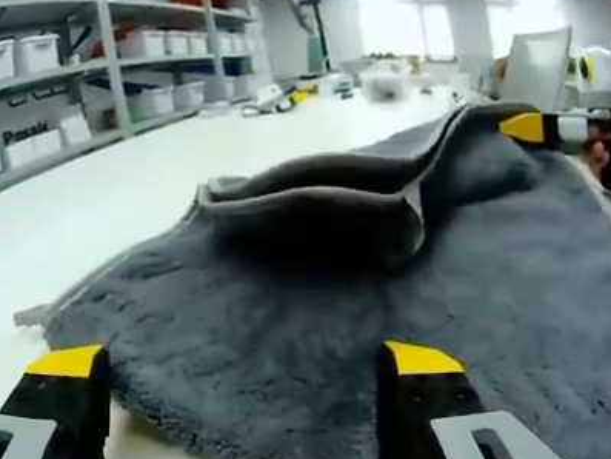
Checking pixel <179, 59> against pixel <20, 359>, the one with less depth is pixel <20, 359>.
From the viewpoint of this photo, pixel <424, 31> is 16 ft away.
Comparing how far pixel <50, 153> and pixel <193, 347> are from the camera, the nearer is pixel <193, 347>.
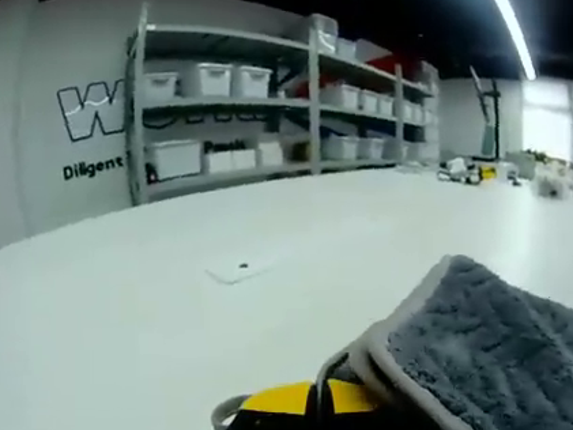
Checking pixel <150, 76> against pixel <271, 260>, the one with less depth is pixel <271, 260>.
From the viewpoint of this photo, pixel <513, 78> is 13 ft away.
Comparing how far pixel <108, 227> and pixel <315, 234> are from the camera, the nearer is pixel <315, 234>.
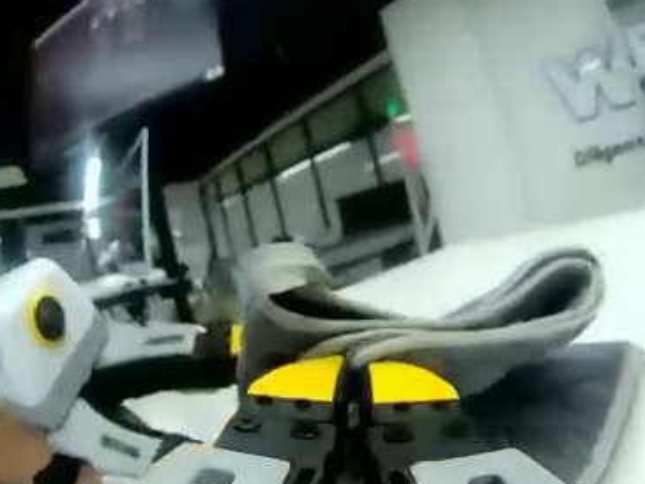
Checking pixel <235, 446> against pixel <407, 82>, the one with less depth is pixel <235, 446>.
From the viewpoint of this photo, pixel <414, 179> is 9 ft away.
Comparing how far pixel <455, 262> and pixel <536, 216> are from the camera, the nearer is pixel <455, 262>.
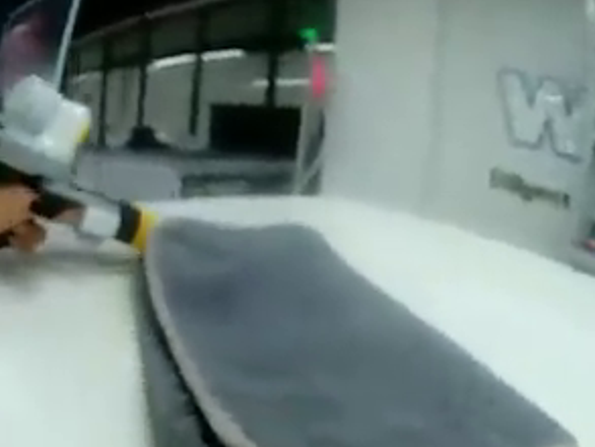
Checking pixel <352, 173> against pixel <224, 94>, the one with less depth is pixel <352, 173>.
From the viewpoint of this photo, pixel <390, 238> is 2 ft away.
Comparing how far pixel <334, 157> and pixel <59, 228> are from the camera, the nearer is pixel <59, 228>.
